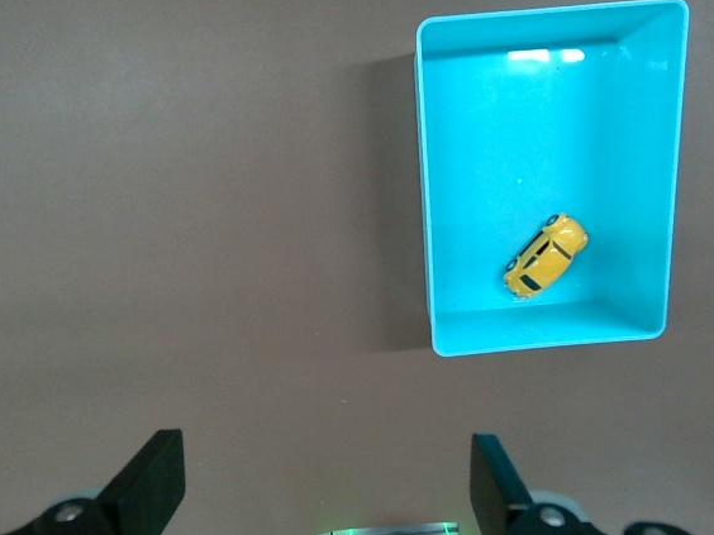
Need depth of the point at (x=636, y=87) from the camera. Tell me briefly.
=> Roughly 48.7 centimeters.
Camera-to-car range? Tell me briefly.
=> That's 53.7 centimeters.
